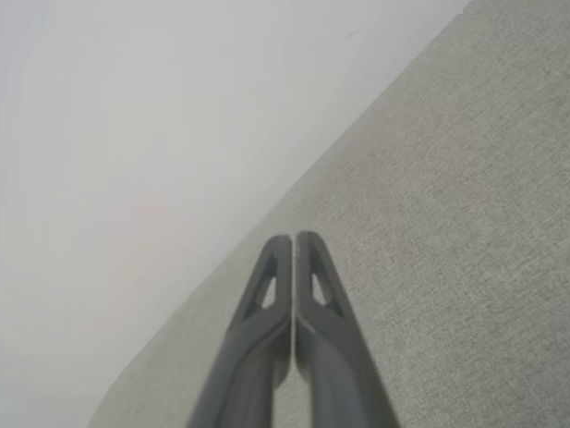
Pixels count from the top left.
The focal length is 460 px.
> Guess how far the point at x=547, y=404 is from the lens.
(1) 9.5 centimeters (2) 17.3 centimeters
2
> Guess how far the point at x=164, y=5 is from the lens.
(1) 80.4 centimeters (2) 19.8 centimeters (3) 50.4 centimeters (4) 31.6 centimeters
3
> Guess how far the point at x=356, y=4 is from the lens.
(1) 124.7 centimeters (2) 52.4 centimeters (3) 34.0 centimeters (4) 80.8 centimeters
2
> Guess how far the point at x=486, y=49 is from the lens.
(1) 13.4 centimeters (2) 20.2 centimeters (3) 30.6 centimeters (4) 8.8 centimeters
3
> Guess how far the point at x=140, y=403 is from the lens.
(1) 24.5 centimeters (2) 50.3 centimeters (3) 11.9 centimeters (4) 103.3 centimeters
2
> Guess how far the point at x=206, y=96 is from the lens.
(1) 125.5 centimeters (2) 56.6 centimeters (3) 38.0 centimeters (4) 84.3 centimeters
2
